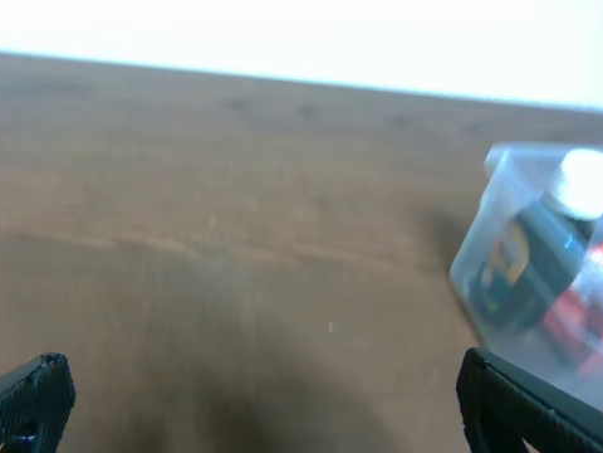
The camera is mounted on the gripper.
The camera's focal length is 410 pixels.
<question>Does the bottle at <526, 272> appear on the left or right relative to the tool tip? Return JSON.</question>
<answer>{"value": "right"}</answer>
<question>lateral delta fingertips to the container at <577, 339>
Report lengths in centimeters. Return JSON. Use signs: + is left.</question>
<answer>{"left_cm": -16}</answer>
<question>Relative to my fingertips, how far to the side is the round white cap at <592, 175>? Report lengths in centimeters. Return JSON. Count left as positive.</question>
<answer>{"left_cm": -17}</answer>
<question>How far does the camera sit from the bottle at <526, 272>? Report lengths in centimeters. Return JSON.</question>
<answer>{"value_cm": 22}</answer>
<question>After going 6.6 cm forward, am I still short of the round white cap at <592, 175>? Return JSON.</question>
<answer>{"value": true}</answer>
